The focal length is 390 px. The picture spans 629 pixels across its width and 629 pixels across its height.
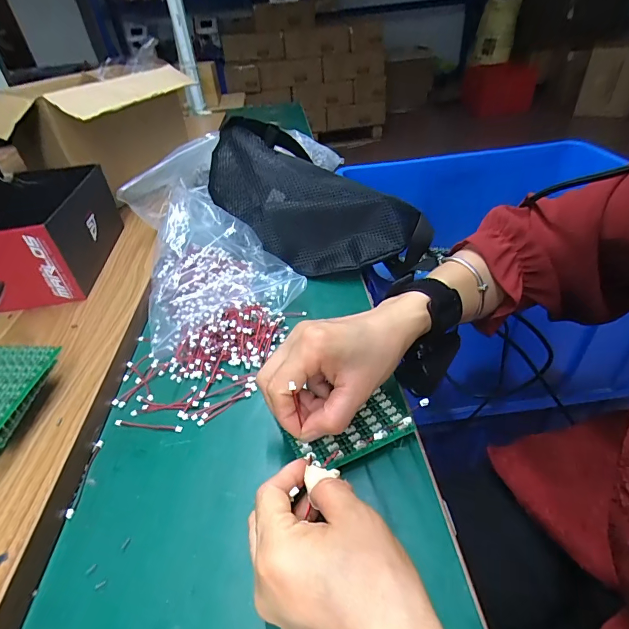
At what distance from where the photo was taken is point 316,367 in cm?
25.4

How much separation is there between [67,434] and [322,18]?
2093mm

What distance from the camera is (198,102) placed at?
1116 millimetres

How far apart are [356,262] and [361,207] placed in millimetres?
67

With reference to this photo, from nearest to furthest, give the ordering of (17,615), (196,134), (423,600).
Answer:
(423,600) < (17,615) < (196,134)

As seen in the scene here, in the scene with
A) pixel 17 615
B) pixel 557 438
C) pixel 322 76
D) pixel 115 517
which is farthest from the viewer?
pixel 322 76

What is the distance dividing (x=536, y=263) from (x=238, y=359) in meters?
0.27

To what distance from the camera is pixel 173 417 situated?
1.044 feet

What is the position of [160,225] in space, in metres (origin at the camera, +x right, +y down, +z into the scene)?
(-0.198, -0.114, 0.496)

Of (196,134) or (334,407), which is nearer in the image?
(334,407)

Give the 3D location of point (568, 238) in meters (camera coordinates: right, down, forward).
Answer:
(0.201, -0.060, 0.307)

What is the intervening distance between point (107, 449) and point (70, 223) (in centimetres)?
35.8

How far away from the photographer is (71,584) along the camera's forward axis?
0.23m

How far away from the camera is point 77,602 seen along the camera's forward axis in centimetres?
22.3

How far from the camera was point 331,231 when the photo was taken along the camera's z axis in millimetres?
460

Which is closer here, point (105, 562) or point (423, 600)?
point (423, 600)

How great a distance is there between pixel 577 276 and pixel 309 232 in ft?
0.89

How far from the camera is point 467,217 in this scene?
3.533 feet

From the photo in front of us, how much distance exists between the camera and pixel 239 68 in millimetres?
2360

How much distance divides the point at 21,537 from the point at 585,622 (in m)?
0.41

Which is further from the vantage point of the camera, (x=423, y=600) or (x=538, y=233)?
(x=538, y=233)

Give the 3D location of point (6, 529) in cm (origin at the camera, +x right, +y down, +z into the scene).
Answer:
(-18.6, 13.0, 23.3)

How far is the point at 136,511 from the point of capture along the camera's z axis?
0.856ft
